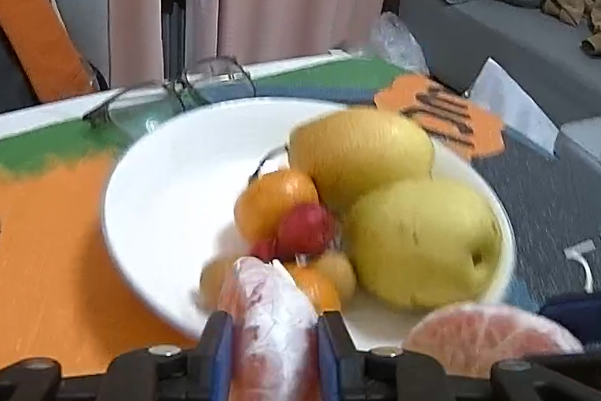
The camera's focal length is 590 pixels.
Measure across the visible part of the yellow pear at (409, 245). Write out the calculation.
Physical size ≈ 6.8 cm
Endpoints: (351, 259), (498, 226)
Apparent size = √((498 − 351)² + (259 − 226)²) = 151 px
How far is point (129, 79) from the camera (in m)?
1.610
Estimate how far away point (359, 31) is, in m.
2.074
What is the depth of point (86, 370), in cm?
23.5
